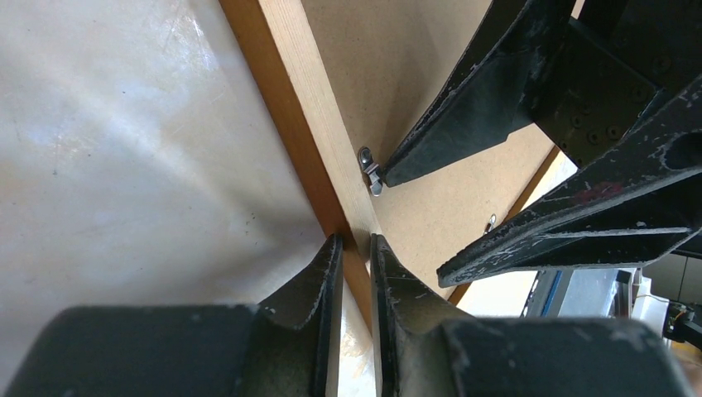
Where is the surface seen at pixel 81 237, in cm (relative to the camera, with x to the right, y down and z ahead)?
(-7.4, 1.0, 9.4)

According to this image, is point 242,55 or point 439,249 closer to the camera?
point 242,55

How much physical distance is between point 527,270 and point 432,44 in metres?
0.12

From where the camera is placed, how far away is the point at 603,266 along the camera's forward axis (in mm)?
133

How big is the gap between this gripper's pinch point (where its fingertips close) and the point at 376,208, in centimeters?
2.4

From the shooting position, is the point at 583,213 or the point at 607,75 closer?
the point at 583,213

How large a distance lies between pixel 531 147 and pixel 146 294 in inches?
10.99

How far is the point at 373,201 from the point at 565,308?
458mm

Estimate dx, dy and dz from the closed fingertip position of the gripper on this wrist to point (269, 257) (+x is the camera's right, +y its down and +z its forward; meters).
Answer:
(-0.034, 0.004, -0.011)

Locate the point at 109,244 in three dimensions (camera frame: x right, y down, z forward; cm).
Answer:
(-6.9, 1.3, 9.9)

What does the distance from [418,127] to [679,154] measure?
0.08 m

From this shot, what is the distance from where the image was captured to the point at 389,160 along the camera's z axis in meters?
0.16

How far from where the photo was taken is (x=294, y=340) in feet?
0.14

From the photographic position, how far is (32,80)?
0.08 m

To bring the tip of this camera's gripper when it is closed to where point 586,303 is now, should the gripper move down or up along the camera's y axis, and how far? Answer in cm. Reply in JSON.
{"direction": "down", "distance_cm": 16.1}

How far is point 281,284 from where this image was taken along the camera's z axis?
0.14 metres

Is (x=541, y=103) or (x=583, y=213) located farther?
(x=541, y=103)

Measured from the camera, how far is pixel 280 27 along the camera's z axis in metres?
0.11

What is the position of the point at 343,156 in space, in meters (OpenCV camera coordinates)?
(-0.005, -0.015, 0.131)

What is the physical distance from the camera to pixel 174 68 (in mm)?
104

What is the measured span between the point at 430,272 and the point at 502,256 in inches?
3.46

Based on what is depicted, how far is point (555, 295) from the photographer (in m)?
0.44

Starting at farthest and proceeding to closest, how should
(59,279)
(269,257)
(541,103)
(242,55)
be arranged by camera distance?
(541,103) > (269,257) > (242,55) > (59,279)

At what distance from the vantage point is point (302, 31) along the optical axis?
4.35 inches

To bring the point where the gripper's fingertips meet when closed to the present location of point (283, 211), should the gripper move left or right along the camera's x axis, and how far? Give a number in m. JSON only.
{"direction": "left", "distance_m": 0.029}

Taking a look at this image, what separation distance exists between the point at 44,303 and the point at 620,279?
1.00 meters

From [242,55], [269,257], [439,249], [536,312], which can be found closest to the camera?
[242,55]
